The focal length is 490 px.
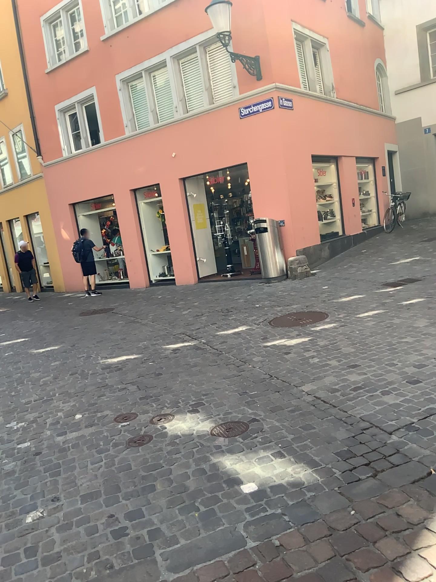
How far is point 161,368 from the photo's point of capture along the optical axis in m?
4.78

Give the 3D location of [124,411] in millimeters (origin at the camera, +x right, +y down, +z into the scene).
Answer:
(-716, 930, 3697)

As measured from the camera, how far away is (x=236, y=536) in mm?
2061

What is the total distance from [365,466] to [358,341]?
2.28 m

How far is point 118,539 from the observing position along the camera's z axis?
216 centimetres

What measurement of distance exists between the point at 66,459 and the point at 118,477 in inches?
20.6

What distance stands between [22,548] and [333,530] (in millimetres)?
1402

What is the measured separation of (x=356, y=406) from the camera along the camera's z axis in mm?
3205

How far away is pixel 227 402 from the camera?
11.9ft

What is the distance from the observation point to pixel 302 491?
2.33m

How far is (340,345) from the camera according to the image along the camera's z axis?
461 cm

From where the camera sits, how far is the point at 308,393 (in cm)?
357

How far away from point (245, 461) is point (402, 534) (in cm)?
94

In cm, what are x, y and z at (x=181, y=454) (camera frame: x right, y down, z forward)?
(-22, 97, 285)

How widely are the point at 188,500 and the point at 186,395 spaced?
153 centimetres

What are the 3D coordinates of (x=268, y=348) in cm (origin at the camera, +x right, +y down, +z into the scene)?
(50, 59, 491)

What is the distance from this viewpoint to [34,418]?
388 cm
